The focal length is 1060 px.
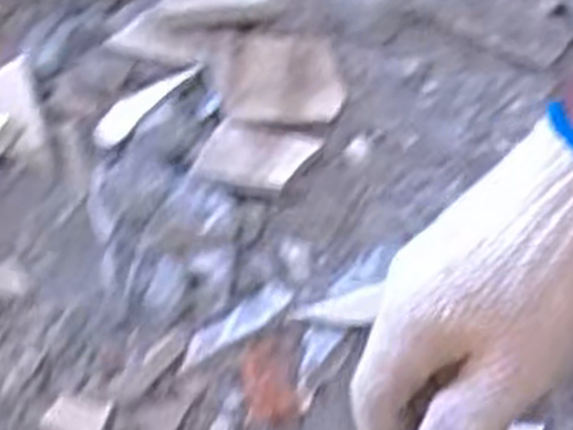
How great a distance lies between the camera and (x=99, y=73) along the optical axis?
0.634 metres

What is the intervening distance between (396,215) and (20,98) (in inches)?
9.08

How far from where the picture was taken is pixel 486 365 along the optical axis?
0.423 meters

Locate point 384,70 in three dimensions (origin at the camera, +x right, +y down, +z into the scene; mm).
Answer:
(59, -87, 640)

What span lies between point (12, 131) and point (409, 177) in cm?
23.3

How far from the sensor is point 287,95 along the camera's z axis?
62.1cm

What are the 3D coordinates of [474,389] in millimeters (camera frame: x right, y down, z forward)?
(74, 68, 428)

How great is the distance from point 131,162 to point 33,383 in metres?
0.133

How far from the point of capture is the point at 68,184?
62.5cm

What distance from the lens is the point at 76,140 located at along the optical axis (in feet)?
2.064

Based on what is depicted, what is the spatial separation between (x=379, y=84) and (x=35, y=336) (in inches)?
9.82

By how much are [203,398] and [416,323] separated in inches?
7.08

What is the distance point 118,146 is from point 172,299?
0.098 m

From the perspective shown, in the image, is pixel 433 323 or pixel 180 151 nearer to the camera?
pixel 433 323

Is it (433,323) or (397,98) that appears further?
(397,98)

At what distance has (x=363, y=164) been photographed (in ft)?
2.036

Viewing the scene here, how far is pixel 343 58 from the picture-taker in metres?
0.643

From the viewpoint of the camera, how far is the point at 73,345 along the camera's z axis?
588 mm

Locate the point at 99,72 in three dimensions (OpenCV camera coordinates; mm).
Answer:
(-113, -87, 634)

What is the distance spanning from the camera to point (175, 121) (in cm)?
61.1
